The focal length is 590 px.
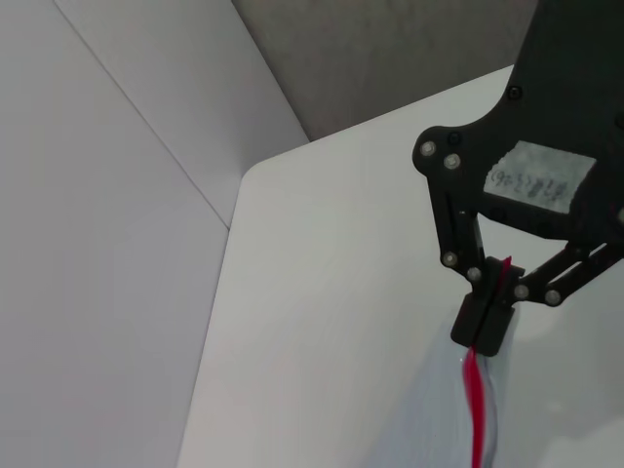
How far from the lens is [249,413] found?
234mm

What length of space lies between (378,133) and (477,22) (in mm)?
113

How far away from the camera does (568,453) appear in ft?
0.556

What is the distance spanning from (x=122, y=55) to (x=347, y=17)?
0.556 ft

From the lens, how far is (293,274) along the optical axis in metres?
0.276

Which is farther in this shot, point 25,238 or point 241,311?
point 241,311

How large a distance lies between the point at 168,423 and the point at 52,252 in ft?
0.272

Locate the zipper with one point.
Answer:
[477,400]

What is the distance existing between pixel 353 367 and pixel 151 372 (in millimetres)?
79

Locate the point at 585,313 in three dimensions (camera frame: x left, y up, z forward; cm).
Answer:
(-9.2, -2.5, 19.7)

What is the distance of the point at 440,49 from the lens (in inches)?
15.14

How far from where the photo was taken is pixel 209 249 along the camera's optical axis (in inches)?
11.59

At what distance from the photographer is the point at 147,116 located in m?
0.270

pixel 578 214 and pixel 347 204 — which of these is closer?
pixel 578 214

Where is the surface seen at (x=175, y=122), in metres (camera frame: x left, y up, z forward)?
(0.063, 0.056, 0.291)

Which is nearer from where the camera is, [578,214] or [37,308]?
[578,214]

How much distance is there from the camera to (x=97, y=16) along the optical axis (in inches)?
10.08

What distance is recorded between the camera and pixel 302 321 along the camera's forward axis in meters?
0.253
